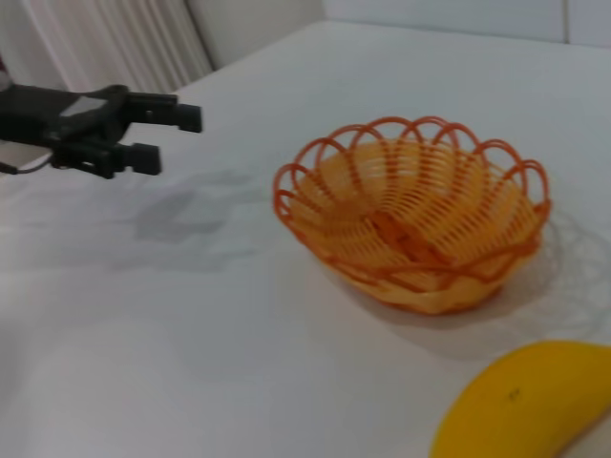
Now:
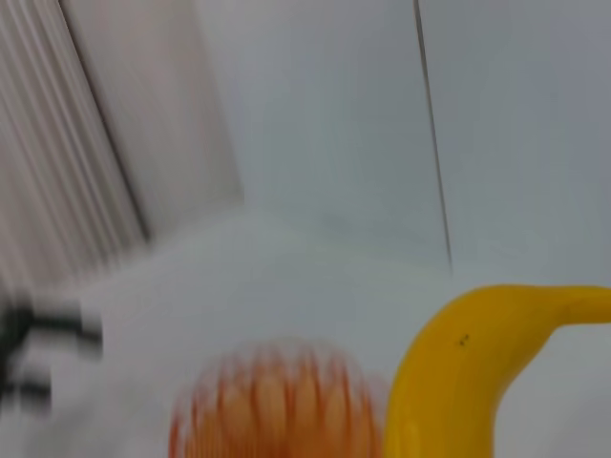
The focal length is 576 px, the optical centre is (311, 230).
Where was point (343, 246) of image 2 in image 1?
[434, 40]
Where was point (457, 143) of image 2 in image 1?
out of view
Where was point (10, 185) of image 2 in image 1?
[79, 26]
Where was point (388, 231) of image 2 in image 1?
[489, 13]
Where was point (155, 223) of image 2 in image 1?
[224, 60]
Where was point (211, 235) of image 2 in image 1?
[288, 46]
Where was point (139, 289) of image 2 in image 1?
[221, 101]
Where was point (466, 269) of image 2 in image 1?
[582, 45]
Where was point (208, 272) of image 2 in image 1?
[289, 79]
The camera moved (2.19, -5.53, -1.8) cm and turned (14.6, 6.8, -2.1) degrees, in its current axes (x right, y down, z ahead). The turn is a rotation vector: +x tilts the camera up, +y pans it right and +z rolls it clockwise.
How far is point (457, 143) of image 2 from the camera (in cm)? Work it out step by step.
In image 1: out of view, so can't triangulate
Estimated depth ≈ 51.7 cm
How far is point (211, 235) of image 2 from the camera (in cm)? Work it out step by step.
In image 1: (288, 46)
Lens distortion: small
With the camera's turn undone = (288, 46) rotated by (-14.6, -6.8, 2.1) degrees = (225, 196)
Disparity in y = 196 - 235 = -39 px
Pixels from centre = 196 - 230 = -34 px
Depth = (focal length × move down - pixels from centre × move ahead) / disparity = (576 × (-5.53) - (-34) × (-1.8)) / (-39) = (-3185.28 - 61.2) / (-39) = -3246.48 / (-39) = 83.2 cm
